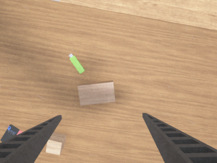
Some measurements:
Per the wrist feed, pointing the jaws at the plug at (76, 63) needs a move up.
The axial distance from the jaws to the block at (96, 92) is 0.122 m.
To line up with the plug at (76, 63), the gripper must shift left.
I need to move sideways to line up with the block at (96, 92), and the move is 0.018 m left.
